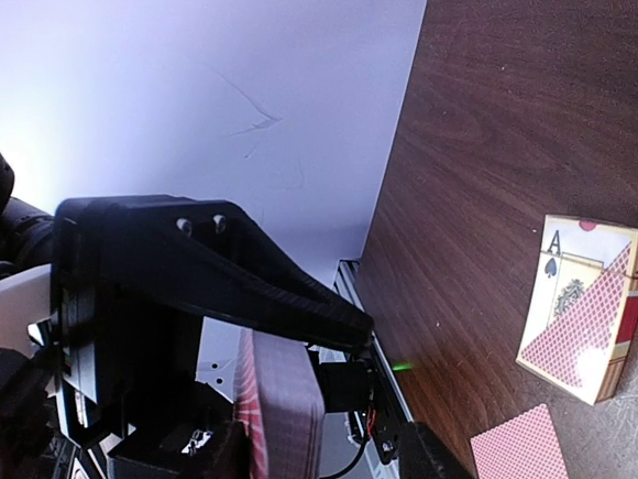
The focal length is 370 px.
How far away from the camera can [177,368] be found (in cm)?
15.0

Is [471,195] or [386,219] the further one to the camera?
[386,219]

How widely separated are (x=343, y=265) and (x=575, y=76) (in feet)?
1.48

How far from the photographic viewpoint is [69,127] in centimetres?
41.9

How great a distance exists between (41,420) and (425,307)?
33.0 centimetres

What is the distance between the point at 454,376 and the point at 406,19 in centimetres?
41.2

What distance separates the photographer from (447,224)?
1.074 feet

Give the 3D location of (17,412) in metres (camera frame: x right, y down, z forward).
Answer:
(-0.071, 0.040, 0.061)

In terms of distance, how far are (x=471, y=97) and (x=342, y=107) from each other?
0.669ft

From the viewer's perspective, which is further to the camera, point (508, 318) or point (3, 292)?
point (508, 318)

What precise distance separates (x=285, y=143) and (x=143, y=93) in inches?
7.95

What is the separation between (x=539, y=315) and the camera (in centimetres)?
18.8

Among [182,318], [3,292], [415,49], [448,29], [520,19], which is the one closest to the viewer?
[3,292]

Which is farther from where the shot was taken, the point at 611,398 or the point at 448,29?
the point at 448,29

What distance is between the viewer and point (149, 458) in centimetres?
11.0

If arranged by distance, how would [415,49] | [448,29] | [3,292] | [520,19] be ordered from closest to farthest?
[3,292], [520,19], [448,29], [415,49]

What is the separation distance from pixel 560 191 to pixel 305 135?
1.133 ft

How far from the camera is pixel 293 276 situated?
126 millimetres

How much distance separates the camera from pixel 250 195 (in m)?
0.52

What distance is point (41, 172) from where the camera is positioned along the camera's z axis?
442 mm

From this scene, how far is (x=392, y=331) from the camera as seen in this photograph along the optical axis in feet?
1.35

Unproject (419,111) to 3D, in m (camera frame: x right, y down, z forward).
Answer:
(0.111, -0.141, 0.386)

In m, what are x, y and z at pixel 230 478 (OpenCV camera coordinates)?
(-0.020, 0.053, 0.069)
